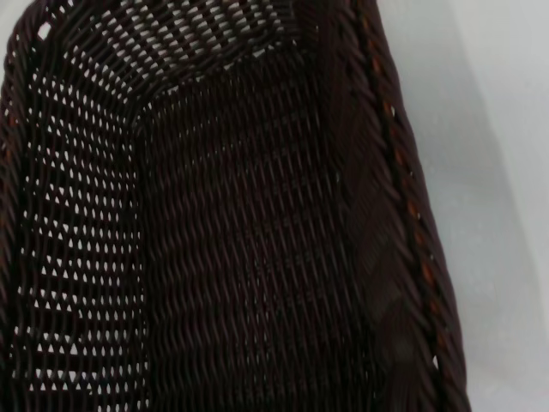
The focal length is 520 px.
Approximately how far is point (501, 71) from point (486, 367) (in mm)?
159

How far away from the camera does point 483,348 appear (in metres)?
0.250

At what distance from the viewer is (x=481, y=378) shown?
0.246m

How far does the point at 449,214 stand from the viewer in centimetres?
28.0

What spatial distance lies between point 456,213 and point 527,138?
5.3 centimetres

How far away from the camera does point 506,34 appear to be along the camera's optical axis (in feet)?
0.972

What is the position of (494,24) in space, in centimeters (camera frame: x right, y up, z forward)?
(12.3, 10.5, 30.1)

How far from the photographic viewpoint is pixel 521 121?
27.9 centimetres

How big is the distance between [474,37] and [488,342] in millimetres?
172

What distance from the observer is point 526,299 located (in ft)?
0.814

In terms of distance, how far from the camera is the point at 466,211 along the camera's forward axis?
27.8 cm

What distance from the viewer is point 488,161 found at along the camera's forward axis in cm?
27.9

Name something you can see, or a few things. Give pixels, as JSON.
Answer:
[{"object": "basket", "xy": [232, 240]}]

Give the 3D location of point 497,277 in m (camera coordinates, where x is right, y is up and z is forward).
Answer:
(0.106, -0.034, 0.256)

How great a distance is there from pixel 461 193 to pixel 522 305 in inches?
2.58
